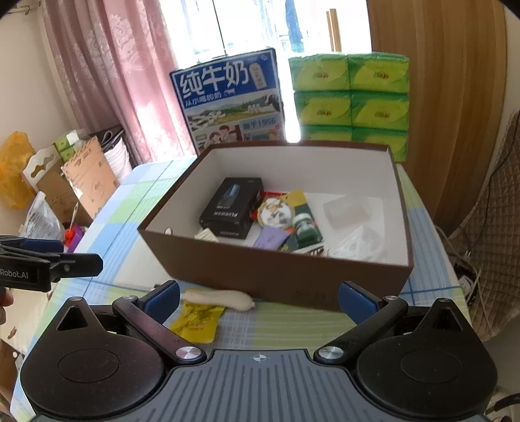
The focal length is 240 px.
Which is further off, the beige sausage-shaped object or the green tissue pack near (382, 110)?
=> the green tissue pack
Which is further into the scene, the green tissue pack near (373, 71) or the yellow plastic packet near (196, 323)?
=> the green tissue pack
